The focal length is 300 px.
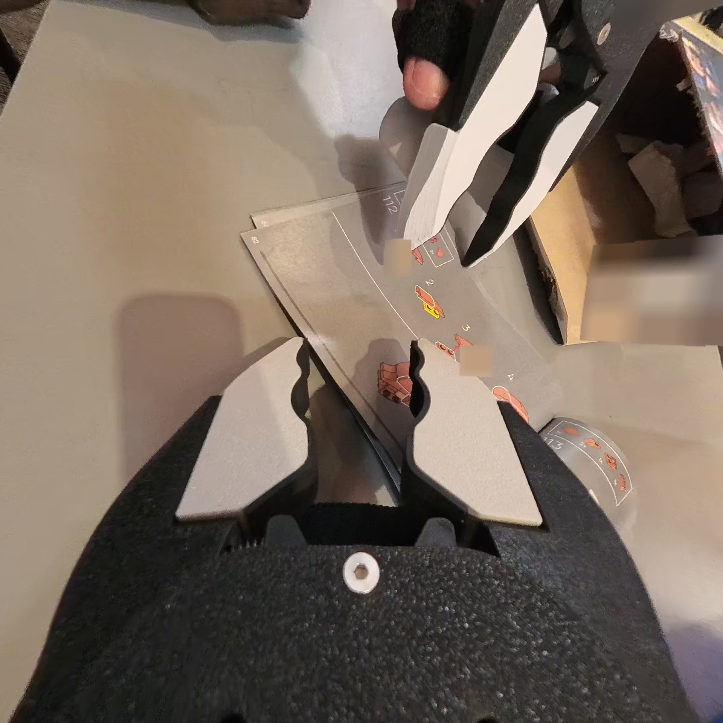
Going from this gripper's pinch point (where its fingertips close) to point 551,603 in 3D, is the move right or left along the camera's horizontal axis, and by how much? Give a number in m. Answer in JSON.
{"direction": "right", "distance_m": 0.030}

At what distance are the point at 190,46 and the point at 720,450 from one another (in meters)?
0.507

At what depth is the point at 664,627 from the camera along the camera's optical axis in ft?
0.681

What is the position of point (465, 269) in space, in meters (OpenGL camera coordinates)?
(0.071, 0.063, -0.207)

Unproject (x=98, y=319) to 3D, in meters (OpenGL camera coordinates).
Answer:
(-0.109, 0.017, -0.126)

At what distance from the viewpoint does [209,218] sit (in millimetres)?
152

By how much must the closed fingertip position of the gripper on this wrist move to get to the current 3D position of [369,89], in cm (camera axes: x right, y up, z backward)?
(0.6, 18.1, -6.7)

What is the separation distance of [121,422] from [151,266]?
7.0cm

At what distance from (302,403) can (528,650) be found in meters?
0.080

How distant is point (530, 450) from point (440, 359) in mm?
45

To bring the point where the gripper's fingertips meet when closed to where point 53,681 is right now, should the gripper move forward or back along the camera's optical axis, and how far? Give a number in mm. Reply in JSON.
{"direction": "back", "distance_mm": 103}

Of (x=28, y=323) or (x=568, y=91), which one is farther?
(x=568, y=91)

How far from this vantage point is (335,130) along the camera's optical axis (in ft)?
0.630

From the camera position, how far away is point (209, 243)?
149 mm

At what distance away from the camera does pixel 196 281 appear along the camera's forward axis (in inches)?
5.65

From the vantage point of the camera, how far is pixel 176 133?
0.154m

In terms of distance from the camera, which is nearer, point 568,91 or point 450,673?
point 450,673

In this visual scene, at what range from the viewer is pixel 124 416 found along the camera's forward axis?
0.403ft

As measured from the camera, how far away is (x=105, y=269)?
13.1 cm

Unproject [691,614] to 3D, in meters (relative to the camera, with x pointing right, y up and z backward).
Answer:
(0.240, -0.184, -0.220)

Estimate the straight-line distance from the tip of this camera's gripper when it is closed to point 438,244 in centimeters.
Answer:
10.5

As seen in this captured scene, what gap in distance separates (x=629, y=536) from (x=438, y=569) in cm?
25.6

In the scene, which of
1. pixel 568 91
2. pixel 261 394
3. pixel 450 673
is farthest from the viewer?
pixel 568 91

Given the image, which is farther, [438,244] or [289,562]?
[438,244]

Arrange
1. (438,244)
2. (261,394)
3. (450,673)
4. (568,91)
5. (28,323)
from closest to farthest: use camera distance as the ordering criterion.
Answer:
(450,673), (261,394), (28,323), (568,91), (438,244)

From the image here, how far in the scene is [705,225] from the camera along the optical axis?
0.957ft

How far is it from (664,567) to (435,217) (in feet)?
0.970
